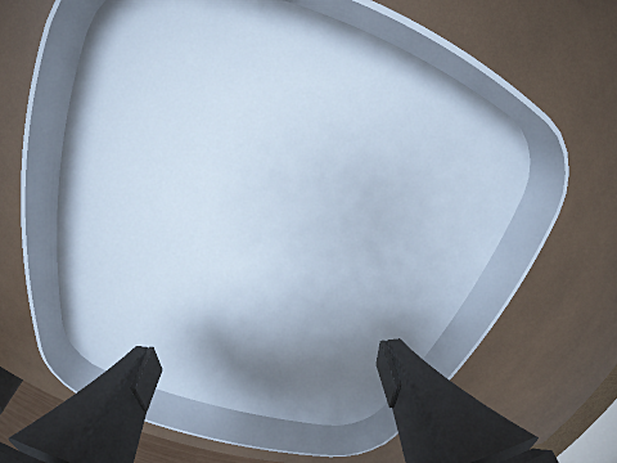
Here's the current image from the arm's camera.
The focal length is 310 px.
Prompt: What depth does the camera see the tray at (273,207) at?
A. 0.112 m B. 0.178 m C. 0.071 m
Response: A.

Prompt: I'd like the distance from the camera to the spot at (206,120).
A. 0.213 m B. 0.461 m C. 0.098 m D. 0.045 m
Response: C.

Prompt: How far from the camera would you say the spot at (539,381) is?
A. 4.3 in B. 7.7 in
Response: B.

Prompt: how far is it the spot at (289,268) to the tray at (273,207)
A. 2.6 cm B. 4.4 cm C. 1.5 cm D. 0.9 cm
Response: A.

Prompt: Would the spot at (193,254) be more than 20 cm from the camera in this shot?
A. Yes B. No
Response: B.

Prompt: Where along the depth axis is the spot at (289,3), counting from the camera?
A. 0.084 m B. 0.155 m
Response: A.

